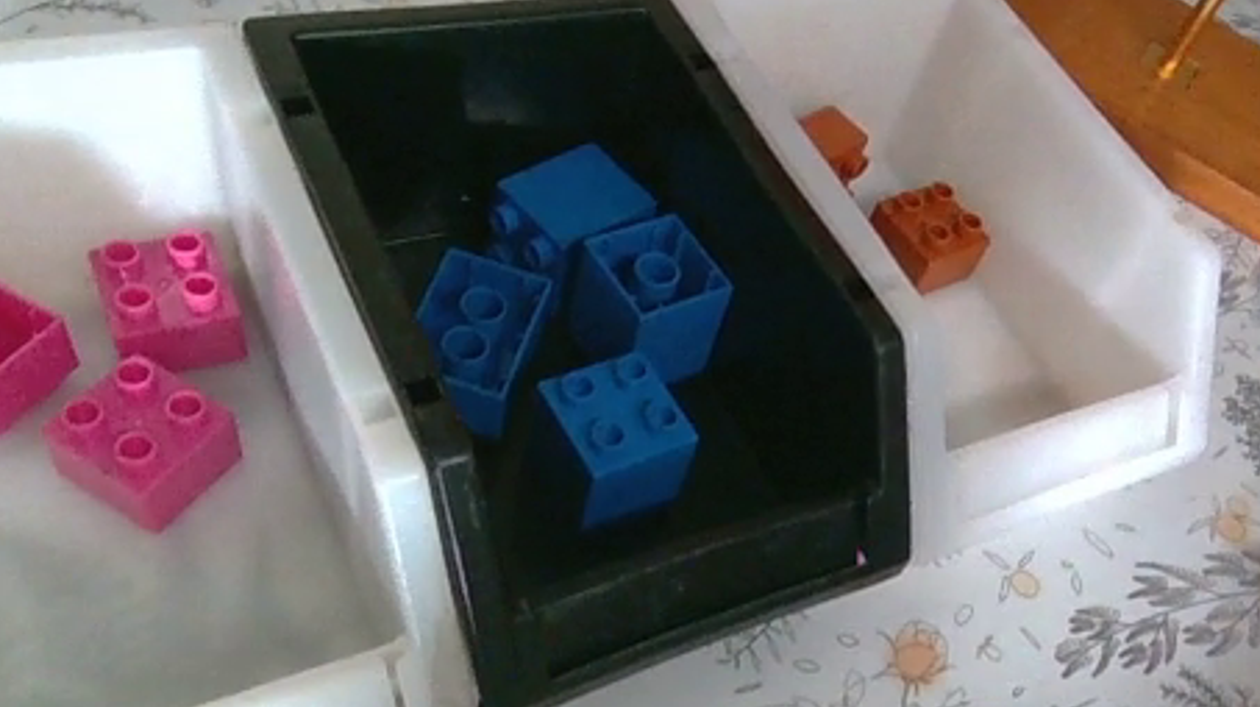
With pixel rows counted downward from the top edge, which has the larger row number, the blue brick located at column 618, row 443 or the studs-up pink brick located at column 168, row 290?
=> The blue brick
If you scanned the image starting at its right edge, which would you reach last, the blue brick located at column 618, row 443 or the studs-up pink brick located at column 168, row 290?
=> The studs-up pink brick
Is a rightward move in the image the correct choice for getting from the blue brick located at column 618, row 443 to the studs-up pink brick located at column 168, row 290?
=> No
